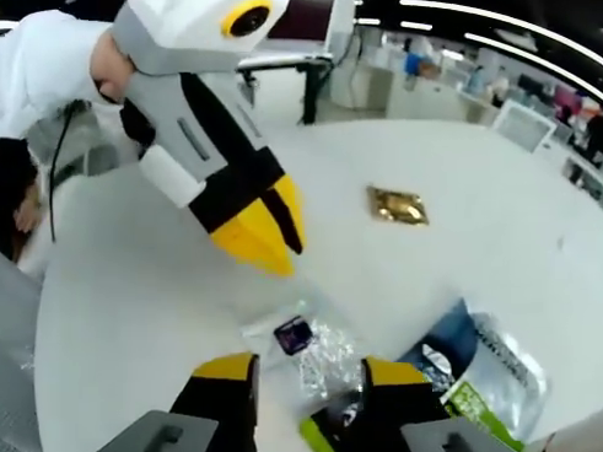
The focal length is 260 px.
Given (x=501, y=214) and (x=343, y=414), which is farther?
(x=501, y=214)

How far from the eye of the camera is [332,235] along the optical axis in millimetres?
224

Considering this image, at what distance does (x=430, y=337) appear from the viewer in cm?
14.5

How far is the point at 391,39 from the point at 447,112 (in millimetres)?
1950

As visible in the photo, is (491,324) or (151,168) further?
(491,324)

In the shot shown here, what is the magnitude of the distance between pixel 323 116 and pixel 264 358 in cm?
307.0

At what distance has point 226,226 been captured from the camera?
0.120 meters

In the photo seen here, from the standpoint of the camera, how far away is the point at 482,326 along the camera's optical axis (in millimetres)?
149

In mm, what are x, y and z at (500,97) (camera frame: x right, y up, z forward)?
(1841, 1240, 1691)

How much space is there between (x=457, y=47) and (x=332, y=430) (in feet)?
14.820

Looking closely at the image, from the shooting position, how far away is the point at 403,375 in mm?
79

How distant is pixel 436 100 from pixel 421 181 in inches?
91.19

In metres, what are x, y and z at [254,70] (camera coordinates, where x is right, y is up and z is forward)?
(-0.082, 0.269, 0.389)

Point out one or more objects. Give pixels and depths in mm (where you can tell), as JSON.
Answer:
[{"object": "gold foil sachet", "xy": [398, 205], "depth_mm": 263}, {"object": "tabletop", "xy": [147, 285], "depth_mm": 170}, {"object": "clear sachet", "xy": [313, 348]}]

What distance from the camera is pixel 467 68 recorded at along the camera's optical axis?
2540mm

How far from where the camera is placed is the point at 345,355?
14.0 centimetres

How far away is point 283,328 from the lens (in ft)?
0.501

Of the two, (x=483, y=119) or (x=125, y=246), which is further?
(x=483, y=119)
